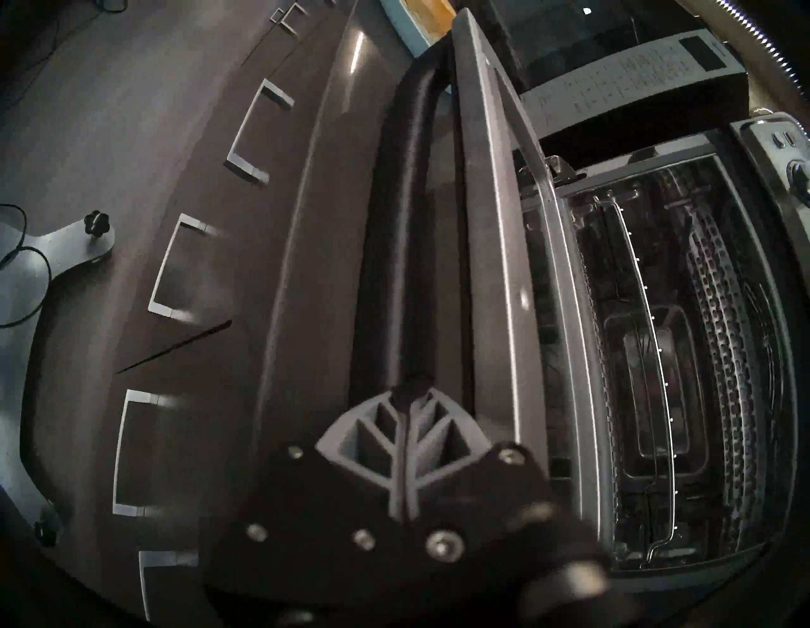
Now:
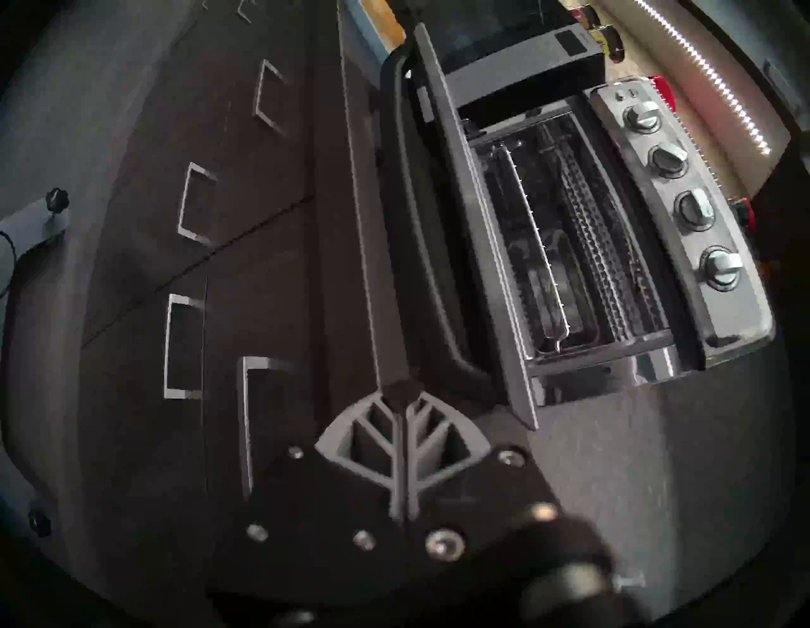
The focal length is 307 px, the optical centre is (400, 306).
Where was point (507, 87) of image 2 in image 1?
[618, 109]
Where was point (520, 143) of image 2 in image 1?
[637, 195]
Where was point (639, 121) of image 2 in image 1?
[808, 189]
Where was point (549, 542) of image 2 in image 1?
on the gripper
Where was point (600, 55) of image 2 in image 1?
[744, 75]
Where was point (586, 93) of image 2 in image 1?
[735, 128]
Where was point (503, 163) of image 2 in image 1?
[609, 218]
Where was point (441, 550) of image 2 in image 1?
on the gripper
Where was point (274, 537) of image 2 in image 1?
on the gripper
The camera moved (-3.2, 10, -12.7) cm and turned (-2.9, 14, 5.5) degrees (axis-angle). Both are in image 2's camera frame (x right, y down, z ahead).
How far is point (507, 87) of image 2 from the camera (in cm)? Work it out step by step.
Same point in image 1: (618, 109)
Lens distortion: too large to triangulate
Depth by eye ≈ 41.2 cm
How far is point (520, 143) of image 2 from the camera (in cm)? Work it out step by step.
Same point in image 1: (637, 195)
Lens distortion: too large to triangulate
Depth by eye ≈ 43.5 cm
